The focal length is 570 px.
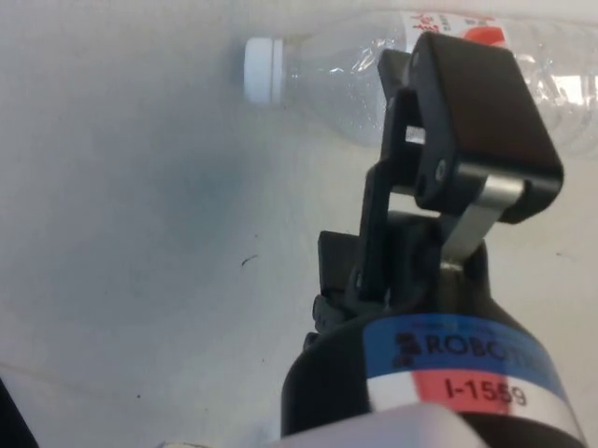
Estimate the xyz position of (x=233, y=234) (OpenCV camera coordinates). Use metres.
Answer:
(-0.048, 0.000, 0.401)

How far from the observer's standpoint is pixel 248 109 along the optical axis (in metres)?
0.334

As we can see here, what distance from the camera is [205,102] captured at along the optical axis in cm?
33.0

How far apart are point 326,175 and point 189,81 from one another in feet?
0.340

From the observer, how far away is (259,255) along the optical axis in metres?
0.415

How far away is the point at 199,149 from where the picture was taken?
0.352 m

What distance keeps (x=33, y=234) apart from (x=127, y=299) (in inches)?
3.37

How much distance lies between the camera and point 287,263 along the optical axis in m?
0.421

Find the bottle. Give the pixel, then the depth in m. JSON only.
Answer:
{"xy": [337, 70], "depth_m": 0.266}

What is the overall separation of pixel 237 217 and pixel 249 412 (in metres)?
0.251

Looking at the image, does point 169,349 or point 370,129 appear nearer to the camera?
point 370,129

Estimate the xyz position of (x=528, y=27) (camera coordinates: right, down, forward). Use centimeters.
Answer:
(10.6, -9.7, 26.8)

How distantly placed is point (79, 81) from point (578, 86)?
0.258 m

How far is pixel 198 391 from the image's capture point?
0.534 metres

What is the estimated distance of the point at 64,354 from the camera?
49.3 cm

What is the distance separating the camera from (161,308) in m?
0.454

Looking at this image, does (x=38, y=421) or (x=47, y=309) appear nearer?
(x=47, y=309)

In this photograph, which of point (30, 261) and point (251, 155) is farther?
point (30, 261)
